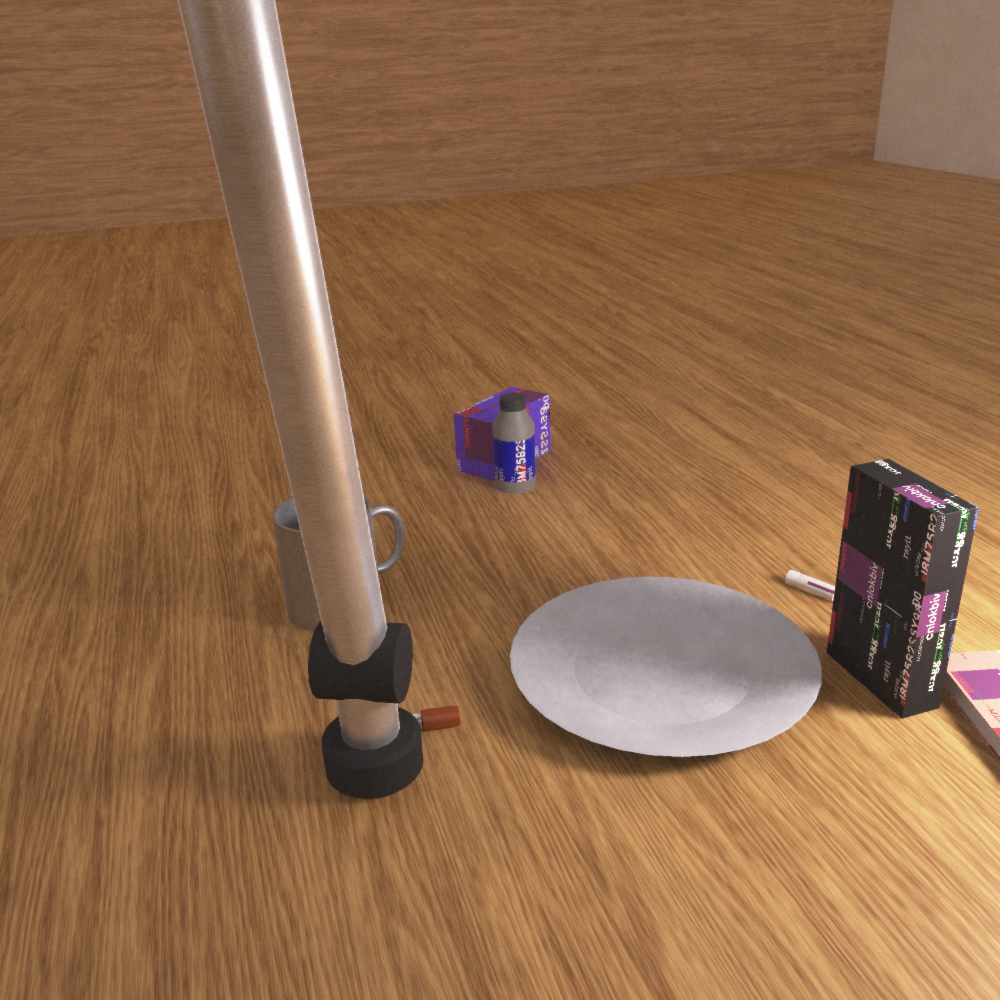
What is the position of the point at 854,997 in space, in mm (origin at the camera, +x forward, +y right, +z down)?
(534, 196, 276)

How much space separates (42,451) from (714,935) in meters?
1.108

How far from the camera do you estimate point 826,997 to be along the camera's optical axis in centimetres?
53.5

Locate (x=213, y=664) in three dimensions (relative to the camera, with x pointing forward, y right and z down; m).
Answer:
(0.847, -0.252, 0.145)

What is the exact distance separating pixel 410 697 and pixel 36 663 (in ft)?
1.137

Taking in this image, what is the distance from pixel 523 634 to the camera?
838 mm

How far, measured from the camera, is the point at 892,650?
2.426 ft

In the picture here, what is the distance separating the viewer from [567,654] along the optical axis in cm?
82.8

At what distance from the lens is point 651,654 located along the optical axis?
827 millimetres

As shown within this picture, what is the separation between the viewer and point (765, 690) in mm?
770

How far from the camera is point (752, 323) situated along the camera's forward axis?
1.743 metres

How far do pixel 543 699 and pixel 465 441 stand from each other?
1.582 ft

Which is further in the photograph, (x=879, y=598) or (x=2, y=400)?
(x=2, y=400)

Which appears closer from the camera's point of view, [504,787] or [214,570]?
[504,787]

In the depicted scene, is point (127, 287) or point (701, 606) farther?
point (127, 287)

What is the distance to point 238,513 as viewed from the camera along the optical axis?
111.9cm

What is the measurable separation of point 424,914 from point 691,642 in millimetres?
351
